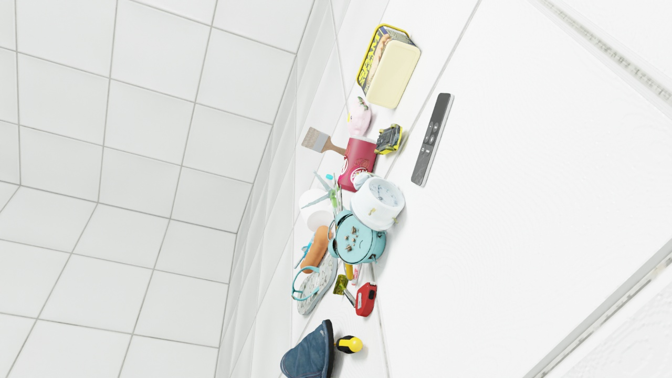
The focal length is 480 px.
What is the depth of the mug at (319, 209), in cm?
118.8
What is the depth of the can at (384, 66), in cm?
94.8
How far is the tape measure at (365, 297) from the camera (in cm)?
82.7
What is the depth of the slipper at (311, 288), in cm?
115.0
